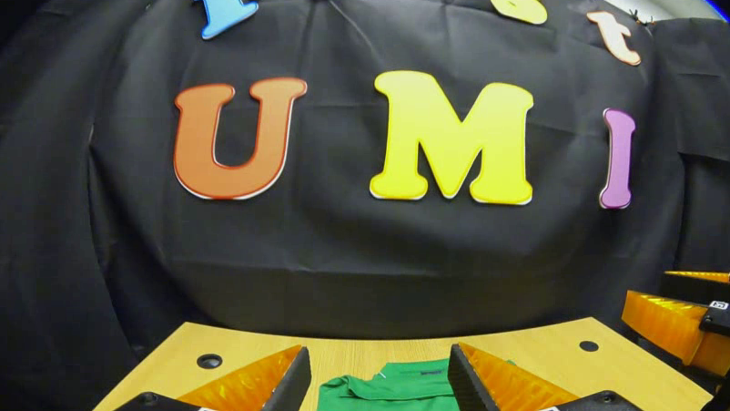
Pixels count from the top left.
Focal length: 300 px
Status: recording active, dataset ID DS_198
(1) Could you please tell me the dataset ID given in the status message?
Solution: DS_198
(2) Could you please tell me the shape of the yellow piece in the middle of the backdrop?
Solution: The letter M
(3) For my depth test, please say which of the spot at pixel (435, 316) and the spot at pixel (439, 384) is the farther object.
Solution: spot at pixel (435, 316)
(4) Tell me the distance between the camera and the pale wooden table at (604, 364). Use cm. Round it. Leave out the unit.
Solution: 35
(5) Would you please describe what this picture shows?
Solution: Orange gripper fingers reach over a pale wooden table with a green cloth item on it, in front of a black fabric backdrop decorated with colourful letters.
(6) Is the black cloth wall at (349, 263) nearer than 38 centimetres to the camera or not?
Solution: no
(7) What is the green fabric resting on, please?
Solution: A pale wooden table
